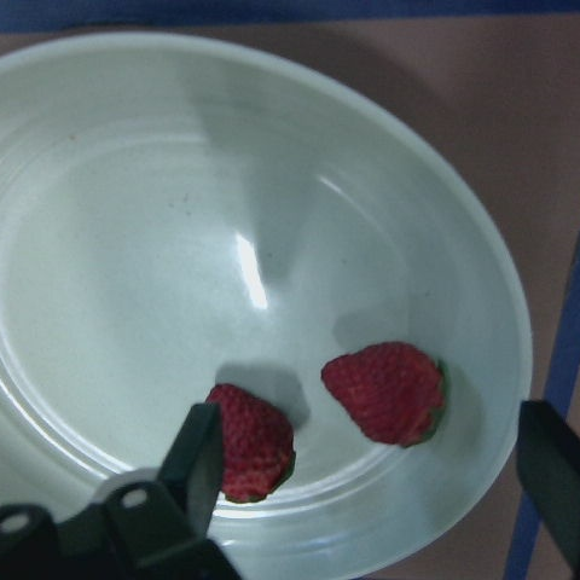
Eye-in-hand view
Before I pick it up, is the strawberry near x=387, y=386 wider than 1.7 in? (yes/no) No
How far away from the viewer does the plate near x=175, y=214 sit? 15.7 cm
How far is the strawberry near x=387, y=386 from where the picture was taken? 16.4 cm
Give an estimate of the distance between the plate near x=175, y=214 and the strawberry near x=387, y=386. 7.7 cm
